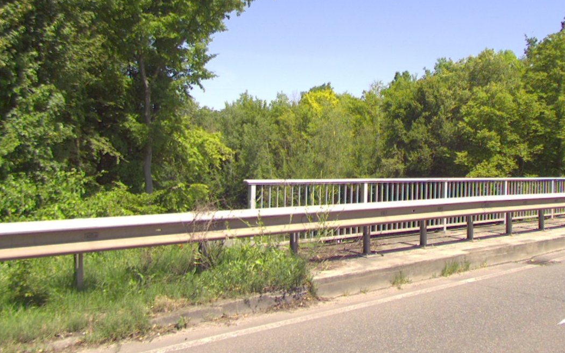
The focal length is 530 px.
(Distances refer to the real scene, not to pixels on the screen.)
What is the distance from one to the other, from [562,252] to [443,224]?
2109 mm

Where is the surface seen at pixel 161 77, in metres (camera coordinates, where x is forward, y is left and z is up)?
(15.54, 3.52, 2.77)

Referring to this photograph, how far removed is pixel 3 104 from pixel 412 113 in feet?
138

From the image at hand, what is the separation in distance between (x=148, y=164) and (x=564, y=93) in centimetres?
3282

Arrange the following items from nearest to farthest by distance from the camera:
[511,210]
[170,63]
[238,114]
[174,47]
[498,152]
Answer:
[511,210]
[174,47]
[170,63]
[498,152]
[238,114]

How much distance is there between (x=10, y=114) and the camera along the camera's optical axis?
8.55 m

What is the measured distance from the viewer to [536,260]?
29.2 feet

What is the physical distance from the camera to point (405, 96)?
49311mm

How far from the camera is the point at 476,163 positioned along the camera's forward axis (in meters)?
39.1

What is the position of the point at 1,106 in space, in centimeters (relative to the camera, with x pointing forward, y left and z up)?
(918, 480, 116)

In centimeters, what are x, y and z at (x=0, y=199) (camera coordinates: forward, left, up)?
(716, 374, -29)

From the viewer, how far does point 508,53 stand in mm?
52627

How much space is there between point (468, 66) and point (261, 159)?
30.2 metres

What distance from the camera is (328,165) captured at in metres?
49.7

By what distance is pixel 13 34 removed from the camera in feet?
31.1

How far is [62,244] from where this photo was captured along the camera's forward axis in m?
4.61

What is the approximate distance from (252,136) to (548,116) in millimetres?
34473

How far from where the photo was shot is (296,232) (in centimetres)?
669

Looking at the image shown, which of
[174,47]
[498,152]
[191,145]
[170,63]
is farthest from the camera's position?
[498,152]

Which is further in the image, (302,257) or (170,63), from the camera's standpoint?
(302,257)

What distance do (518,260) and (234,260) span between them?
1326 inches

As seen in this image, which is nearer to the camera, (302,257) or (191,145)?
(191,145)

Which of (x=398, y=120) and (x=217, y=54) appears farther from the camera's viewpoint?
(x=398, y=120)
